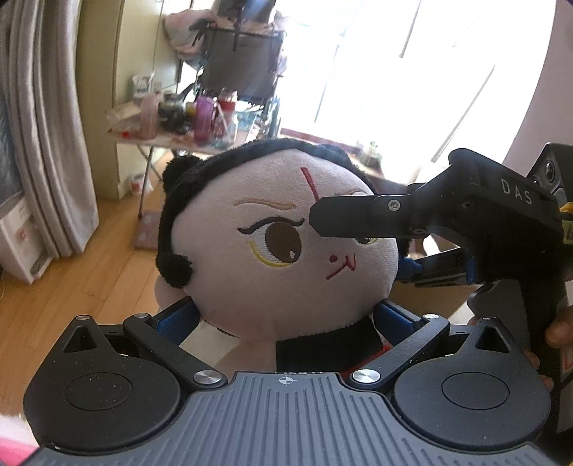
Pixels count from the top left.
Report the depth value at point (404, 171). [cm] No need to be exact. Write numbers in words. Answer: one hundred fifty-four centimetres
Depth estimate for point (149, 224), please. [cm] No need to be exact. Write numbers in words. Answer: one hundred four centimetres
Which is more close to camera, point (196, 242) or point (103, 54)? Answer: point (196, 242)
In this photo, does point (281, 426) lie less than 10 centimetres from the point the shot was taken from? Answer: yes
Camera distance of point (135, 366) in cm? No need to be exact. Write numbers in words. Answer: six centimetres
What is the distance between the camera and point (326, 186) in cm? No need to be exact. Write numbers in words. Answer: thirteen centimetres
